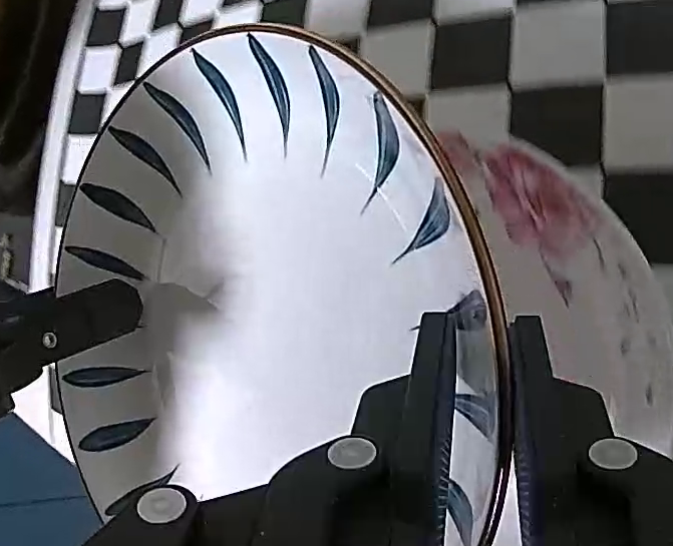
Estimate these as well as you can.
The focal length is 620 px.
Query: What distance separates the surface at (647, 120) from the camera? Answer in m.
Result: The depth is 0.218 m.
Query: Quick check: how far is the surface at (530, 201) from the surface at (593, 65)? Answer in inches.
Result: It comes to 3.2 in.
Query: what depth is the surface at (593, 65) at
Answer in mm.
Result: Depth: 234 mm.
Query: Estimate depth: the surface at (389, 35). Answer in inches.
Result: Looks like 11.9 in.
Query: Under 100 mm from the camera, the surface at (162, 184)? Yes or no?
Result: no
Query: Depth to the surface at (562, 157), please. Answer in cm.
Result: Its depth is about 24.1 cm.
